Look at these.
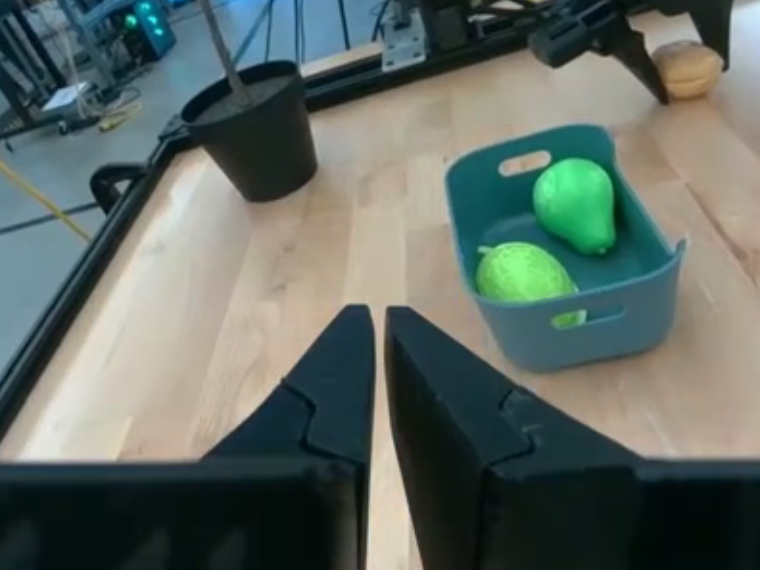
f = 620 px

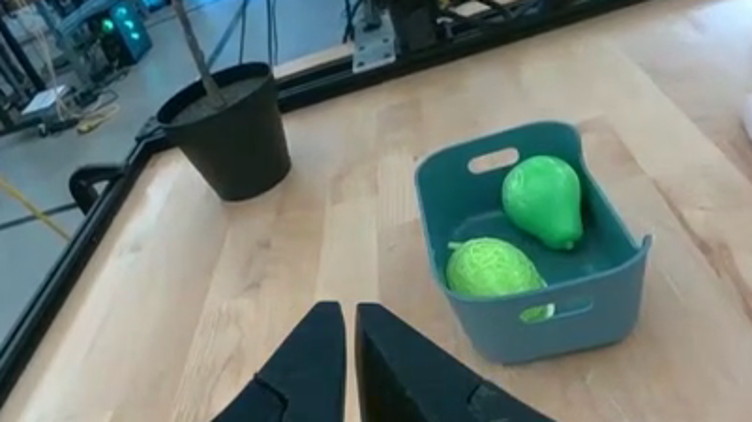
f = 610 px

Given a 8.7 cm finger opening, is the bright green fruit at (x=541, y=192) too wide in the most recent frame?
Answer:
no
